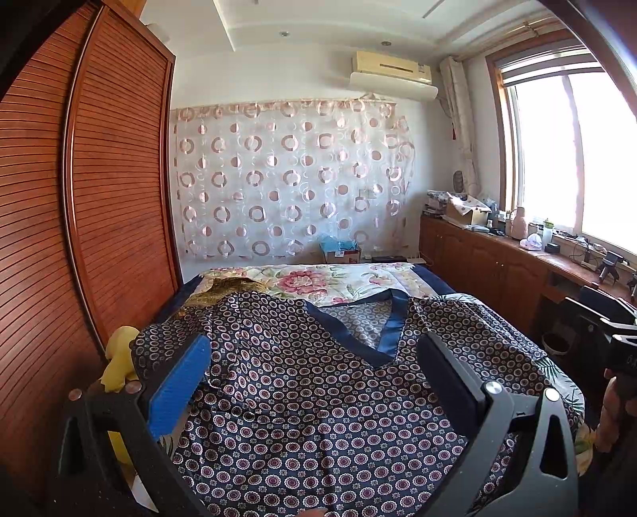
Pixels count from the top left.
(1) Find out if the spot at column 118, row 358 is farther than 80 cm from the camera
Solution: No.
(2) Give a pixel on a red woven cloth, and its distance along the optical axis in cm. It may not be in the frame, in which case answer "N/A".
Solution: N/A
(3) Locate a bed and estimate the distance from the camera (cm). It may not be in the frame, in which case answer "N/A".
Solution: column 319, row 278, 139 cm
